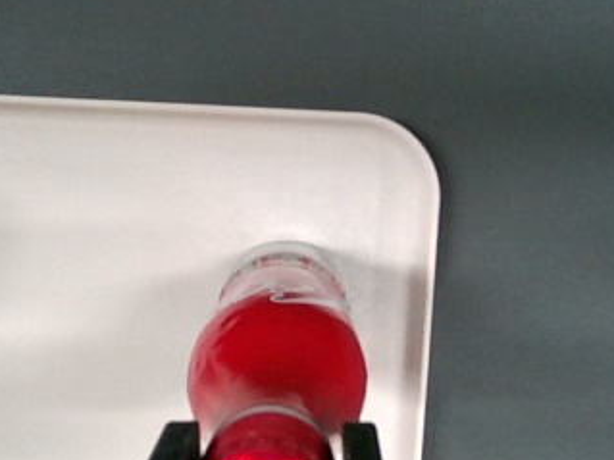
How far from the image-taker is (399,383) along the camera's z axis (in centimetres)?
31.7

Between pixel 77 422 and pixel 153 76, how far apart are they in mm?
153

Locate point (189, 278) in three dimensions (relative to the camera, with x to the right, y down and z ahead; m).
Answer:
(-0.050, 0.020, 0.316)

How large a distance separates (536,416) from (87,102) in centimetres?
23.2

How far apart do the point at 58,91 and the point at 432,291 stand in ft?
0.584

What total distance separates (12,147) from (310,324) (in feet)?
0.625

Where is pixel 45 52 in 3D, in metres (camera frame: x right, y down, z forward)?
(-0.110, -0.075, 0.309)

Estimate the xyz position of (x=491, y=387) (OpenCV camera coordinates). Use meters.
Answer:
(0.079, 0.068, 0.320)

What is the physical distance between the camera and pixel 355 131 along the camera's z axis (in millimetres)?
307

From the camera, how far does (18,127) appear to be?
31.1cm

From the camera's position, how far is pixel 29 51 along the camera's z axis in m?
0.309

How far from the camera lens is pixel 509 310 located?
31.6cm

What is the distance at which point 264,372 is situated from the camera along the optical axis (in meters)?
0.169

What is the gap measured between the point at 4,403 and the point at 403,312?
0.583 feet

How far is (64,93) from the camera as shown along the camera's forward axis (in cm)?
31.0

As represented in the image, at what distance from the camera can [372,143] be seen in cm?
30.7

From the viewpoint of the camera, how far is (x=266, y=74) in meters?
0.307

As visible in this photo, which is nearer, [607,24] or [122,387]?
[607,24]

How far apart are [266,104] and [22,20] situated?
0.357ft
